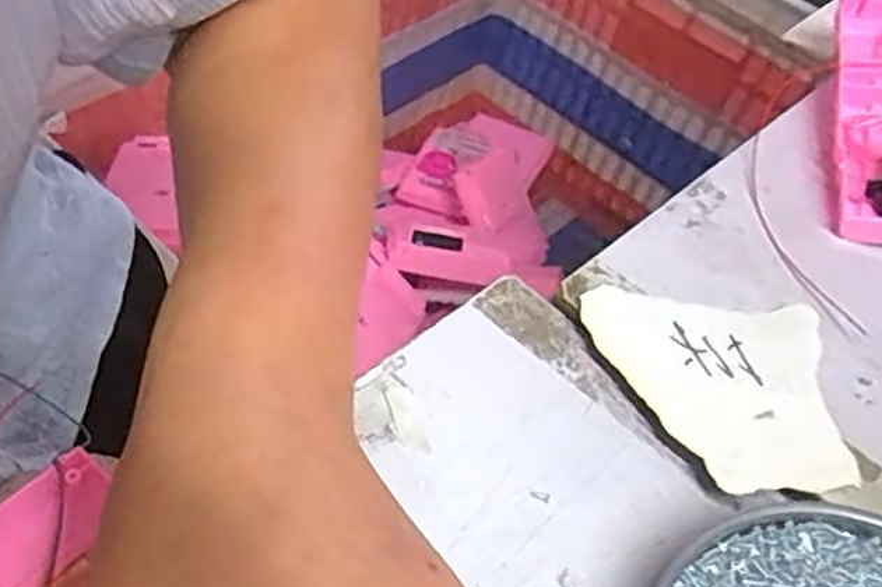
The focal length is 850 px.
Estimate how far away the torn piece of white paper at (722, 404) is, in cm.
32.5
